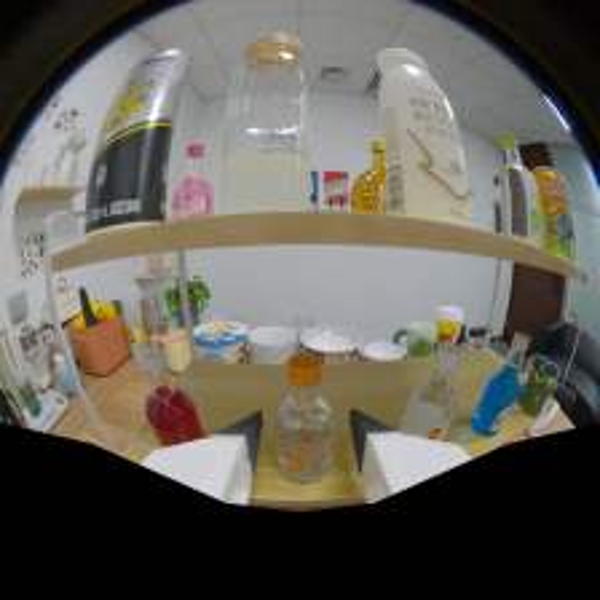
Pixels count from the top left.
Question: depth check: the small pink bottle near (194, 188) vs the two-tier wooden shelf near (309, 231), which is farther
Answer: the small pink bottle

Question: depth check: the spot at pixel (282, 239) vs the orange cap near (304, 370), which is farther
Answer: the orange cap near (304, 370)

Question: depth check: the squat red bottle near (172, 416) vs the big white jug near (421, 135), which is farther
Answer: the squat red bottle

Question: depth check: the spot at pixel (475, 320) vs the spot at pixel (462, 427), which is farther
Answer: the spot at pixel (475, 320)

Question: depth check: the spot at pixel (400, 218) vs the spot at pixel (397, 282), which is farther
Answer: the spot at pixel (397, 282)

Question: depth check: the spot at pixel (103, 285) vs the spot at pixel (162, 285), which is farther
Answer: the spot at pixel (162, 285)

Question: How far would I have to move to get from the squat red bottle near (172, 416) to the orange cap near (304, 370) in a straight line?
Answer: about 92 mm

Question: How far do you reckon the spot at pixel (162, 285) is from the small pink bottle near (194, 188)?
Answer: about 1462 mm

